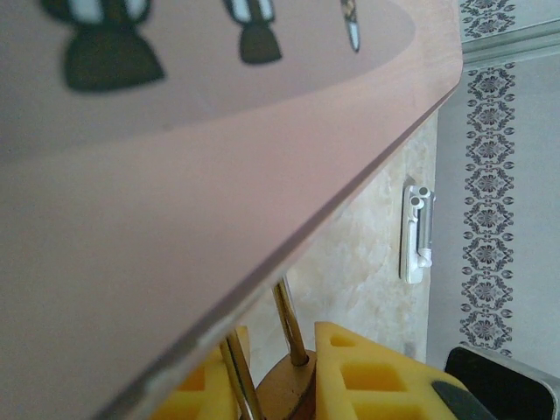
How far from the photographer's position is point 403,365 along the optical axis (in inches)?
2.67

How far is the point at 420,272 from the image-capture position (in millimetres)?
400

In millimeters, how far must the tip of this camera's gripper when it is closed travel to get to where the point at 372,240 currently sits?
230

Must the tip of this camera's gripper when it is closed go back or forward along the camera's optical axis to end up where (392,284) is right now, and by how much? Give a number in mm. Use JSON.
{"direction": "forward", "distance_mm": 264}

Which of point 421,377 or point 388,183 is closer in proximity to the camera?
point 421,377

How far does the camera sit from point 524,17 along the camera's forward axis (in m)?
0.544

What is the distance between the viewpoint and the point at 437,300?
57.9cm

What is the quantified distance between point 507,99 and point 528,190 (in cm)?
16.4

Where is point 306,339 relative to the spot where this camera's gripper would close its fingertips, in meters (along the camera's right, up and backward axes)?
(0.019, -0.044, -0.118)

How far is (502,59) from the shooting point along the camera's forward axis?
59.1cm

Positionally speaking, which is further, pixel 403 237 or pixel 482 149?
pixel 482 149

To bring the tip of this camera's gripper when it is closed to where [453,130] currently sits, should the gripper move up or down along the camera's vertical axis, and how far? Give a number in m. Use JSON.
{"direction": "up", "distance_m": 0.183}

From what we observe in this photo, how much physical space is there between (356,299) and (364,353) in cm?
21.3

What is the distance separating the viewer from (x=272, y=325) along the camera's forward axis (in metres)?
0.180

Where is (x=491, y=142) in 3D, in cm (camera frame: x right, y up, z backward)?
(37.2, 12.1, -58.3)

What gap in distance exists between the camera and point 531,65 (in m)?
0.572

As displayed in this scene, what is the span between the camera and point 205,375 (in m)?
0.064

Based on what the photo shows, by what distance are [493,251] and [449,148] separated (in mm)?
195

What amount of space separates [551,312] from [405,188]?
32.4cm

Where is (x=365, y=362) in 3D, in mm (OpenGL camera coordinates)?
(19, -31, -71)

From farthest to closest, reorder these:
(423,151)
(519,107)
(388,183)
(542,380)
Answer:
(519,107), (423,151), (388,183), (542,380)

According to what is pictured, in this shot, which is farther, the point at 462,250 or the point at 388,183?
the point at 462,250

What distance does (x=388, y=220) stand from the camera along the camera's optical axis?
34.6 cm

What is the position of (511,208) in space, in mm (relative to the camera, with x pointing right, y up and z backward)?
(382, 7, -548)

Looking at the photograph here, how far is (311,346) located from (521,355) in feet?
1.910

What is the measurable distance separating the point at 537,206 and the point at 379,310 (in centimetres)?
38.6

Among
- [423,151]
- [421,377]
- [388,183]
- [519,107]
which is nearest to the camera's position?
[421,377]
